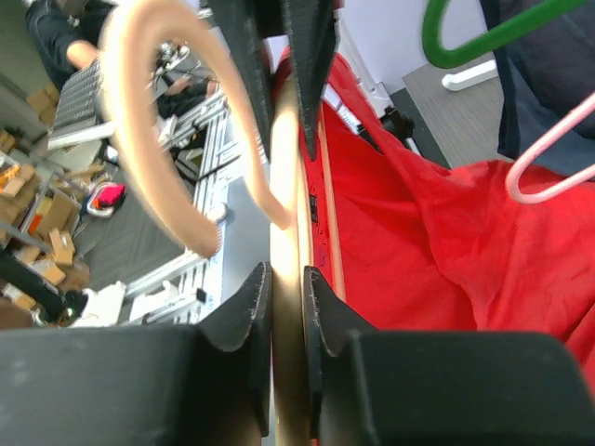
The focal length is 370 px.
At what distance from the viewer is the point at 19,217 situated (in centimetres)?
322.4

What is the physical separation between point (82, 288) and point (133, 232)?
59.9 cm

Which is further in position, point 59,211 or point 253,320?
point 59,211

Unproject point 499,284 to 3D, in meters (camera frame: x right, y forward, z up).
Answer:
(0.206, 0.370, -0.064)

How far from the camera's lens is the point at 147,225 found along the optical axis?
293.3cm

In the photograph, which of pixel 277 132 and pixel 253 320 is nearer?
pixel 253 320

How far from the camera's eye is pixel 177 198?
0.081 meters

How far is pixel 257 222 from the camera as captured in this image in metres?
0.821

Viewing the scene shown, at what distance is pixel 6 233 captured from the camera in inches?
120.48

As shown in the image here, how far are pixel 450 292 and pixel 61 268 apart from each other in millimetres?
3187

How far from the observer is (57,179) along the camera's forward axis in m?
4.037

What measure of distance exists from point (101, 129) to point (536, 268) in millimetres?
685

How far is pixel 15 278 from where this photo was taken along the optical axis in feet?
2.211

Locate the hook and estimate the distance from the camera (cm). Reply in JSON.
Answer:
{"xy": [134, 111], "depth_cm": 7.3}

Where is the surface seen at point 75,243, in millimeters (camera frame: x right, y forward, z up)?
(-2204, 3567, -210)

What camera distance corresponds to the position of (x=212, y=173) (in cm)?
107.9

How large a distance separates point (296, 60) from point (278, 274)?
0.094m

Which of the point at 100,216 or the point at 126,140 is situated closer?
the point at 126,140
